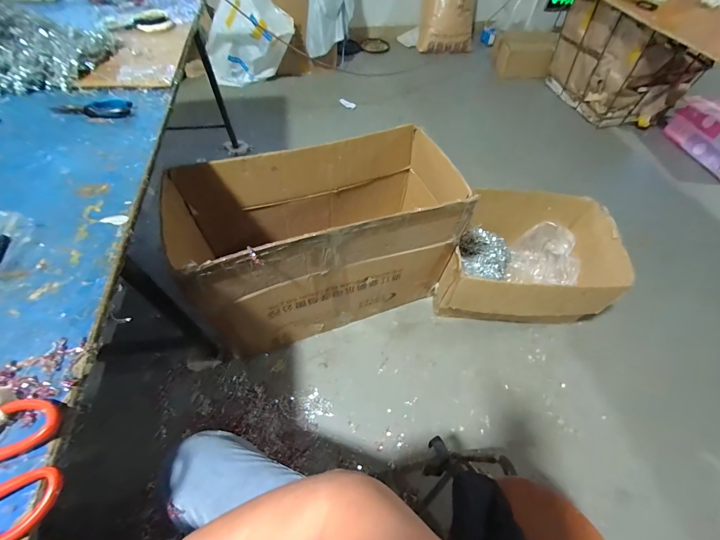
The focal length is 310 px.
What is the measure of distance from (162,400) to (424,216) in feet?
3.346

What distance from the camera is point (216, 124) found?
1.728 m

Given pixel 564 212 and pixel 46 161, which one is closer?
pixel 46 161

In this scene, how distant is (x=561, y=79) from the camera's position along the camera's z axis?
2.176 m

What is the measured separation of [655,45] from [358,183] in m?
1.884

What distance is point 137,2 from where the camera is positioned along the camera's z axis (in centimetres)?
89.9

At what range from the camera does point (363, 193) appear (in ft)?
3.685

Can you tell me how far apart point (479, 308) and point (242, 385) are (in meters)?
0.851

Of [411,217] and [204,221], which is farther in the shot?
[204,221]

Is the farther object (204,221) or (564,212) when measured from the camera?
(564,212)

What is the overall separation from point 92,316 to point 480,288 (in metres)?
0.929

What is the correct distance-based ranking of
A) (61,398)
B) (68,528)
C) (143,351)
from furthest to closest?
(143,351)
(68,528)
(61,398)

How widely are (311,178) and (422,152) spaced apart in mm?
371

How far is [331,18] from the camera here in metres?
1.881

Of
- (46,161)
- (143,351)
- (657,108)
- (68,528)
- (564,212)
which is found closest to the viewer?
(46,161)

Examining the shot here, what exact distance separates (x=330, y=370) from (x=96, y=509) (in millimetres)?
734

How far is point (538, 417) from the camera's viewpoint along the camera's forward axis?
1004mm

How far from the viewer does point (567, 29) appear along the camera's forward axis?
1.984 meters

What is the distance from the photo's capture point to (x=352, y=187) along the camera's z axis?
107.8 centimetres

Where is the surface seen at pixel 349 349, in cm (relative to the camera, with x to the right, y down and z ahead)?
(-3.9, 29.3, 112.0)

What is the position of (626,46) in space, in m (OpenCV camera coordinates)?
(1.473, -1.233, 1.687)

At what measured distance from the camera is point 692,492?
0.963m

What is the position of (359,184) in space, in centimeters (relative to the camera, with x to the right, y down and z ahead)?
(-0.3, -30.3, 108.4)
